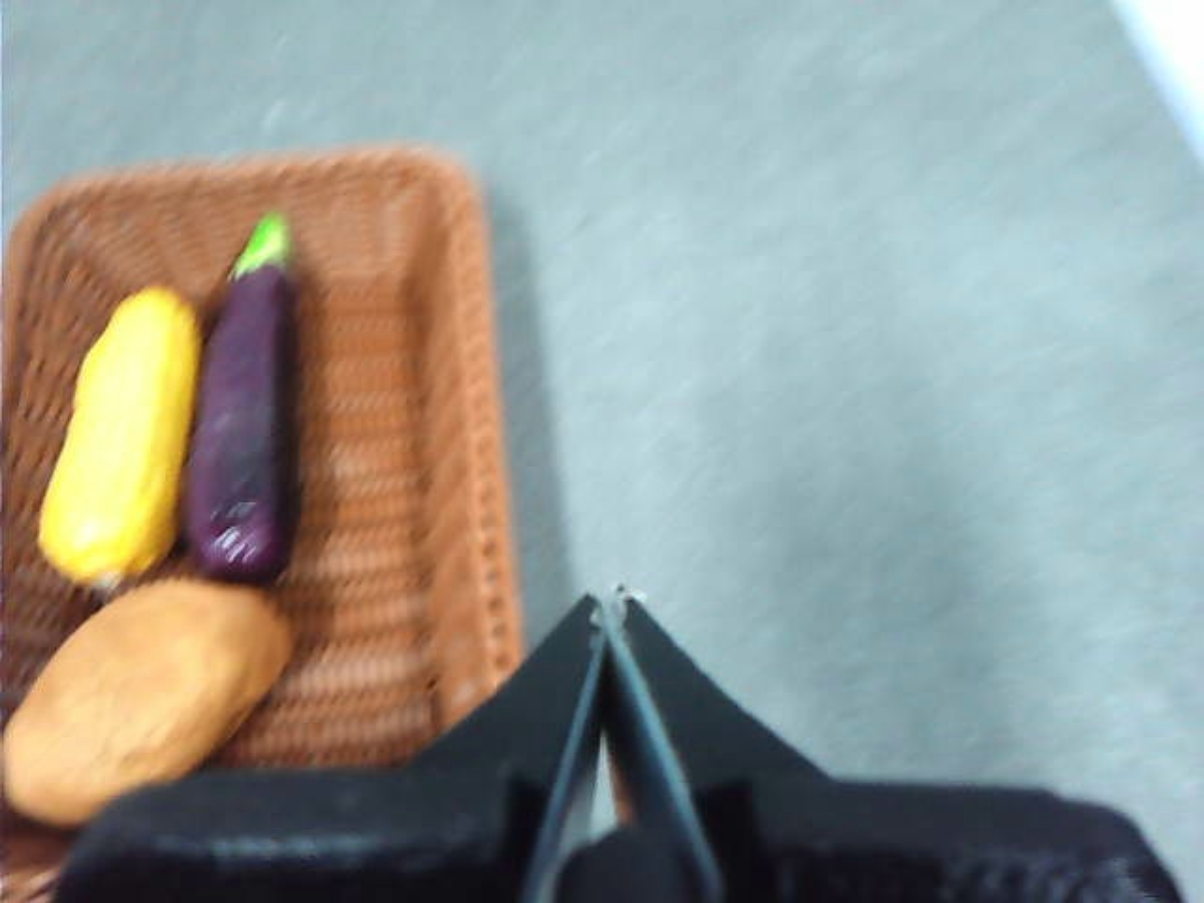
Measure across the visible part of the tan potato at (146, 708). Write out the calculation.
Real size ~ 5.8 cm
Endpoints: (72, 634), (201, 763)
Size in pixels = sqrt((201 - 72)**2 + (763 - 634)**2) = 182 px
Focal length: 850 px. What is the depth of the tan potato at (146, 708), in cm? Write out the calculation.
Depth = focal length * real size / size in pixels = 850 * 5.8 / 182 = 27.1 cm
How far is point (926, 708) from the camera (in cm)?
34.3
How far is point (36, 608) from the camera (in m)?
0.311
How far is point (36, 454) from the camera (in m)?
0.329
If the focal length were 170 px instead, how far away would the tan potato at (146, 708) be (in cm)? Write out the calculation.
Depth = focal length * real size / size in pixels = 170 * 5.8 / 182 = 5.4 cm
